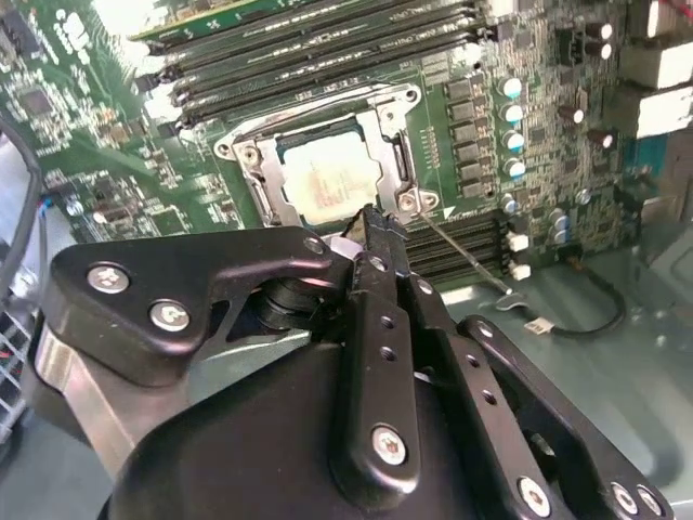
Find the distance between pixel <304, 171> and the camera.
~8.3 inches.
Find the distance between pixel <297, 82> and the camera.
~7.6 inches.
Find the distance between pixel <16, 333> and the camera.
~9.9 inches.
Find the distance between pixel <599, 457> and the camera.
~3.4 inches.
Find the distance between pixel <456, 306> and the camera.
~10.2 inches.
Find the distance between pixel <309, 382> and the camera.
~2.9 inches.
